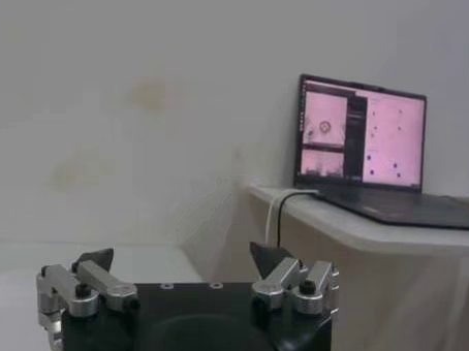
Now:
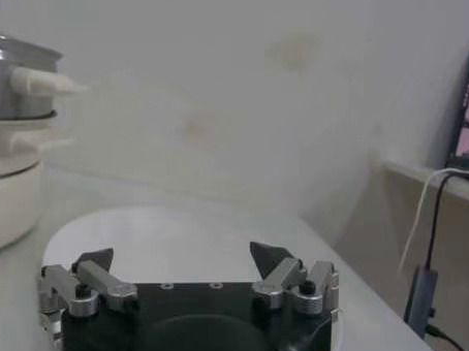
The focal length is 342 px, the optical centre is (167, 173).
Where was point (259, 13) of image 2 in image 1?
[110, 61]
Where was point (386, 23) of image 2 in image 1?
[227, 63]
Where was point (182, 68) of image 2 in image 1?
[39, 118]
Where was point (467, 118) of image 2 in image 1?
[304, 140]
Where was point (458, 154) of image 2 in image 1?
[302, 172]
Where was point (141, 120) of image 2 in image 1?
[1, 173]
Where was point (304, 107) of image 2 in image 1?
[165, 144]
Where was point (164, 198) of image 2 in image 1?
[33, 252]
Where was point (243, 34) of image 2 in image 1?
[96, 81]
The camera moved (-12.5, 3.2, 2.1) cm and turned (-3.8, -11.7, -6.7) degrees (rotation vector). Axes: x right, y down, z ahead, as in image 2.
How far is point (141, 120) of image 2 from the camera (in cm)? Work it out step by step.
Match in image 1: (1, 173)
Lens distortion: small
Corrected for the turn = (1, 173) rotated by (3.8, 11.7, 6.7) degrees = (82, 137)
Disparity in x = 82 - 141 = -59 px
Pixels from centre = 82 - 167 = -85 px
Depth = (focal length * move right - pixels from centre * move ahead) / disparity = (342 * (-12.5) - (-85) * 2.1) / (-59) = (-4275 - (-178.5)) / (-59) = -4096.5 / (-59) = 69.4 cm
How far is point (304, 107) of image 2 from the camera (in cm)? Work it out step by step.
Match in image 1: (165, 144)
Lens distortion: small
Corrected for the turn = (165, 144) rotated by (3.8, 11.7, 6.7) degrees = (241, 124)
Disparity in x = 241 - 304 = -63 px
Pixels from centre = 241 - 167 = 74 px
Depth = (focal length * move right - pixels from centre * move ahead) / disparity = (342 * (-12.5) - 74 * 2.1) / (-63) = (-4275 - 155.4) / (-63) = -4430.4 / (-63) = 70.3 cm
